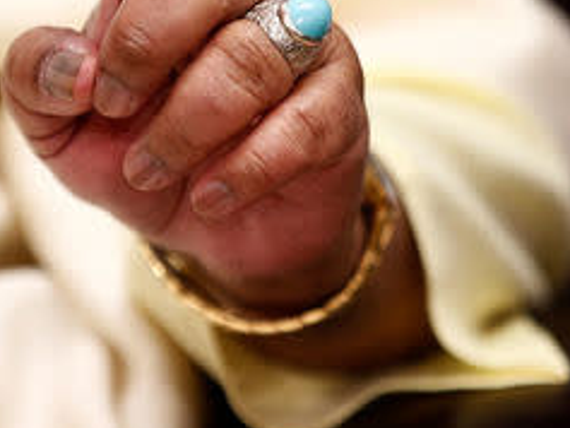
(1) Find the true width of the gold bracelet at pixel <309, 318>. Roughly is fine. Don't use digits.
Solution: Seventy-three millimetres
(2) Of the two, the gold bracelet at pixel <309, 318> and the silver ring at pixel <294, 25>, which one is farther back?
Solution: The gold bracelet
